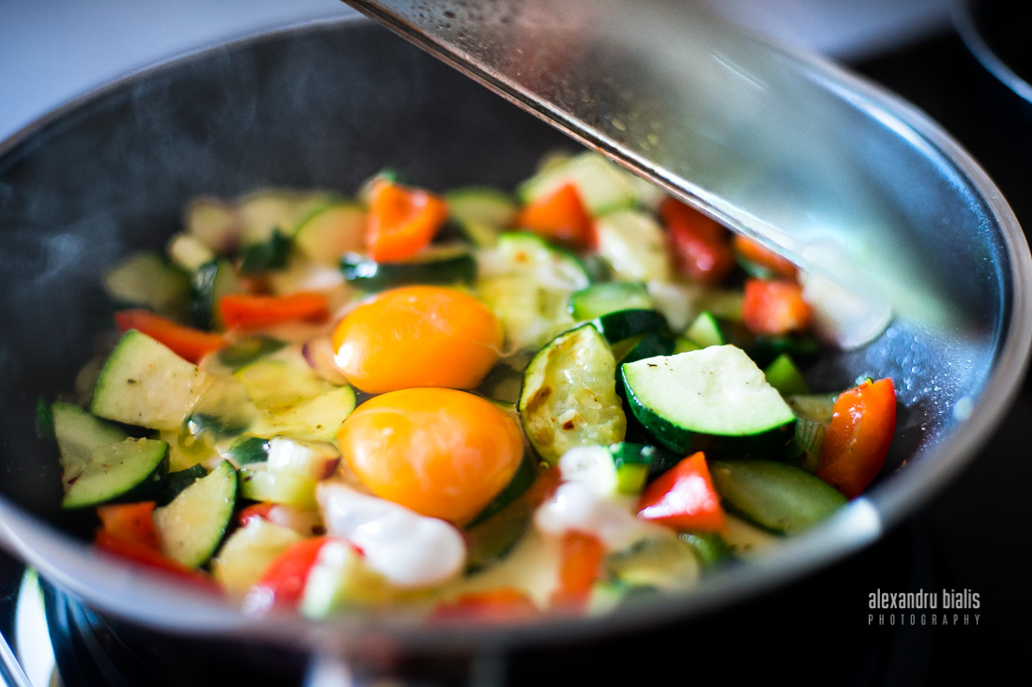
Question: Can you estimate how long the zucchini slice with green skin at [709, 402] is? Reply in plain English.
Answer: It's 0.038 meters long.

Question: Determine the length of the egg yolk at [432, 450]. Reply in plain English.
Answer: I make the egg yolk at [432, 450] about 0.039 meters.

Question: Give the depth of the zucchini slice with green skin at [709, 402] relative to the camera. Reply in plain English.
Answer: Looks like 0.223 meters.

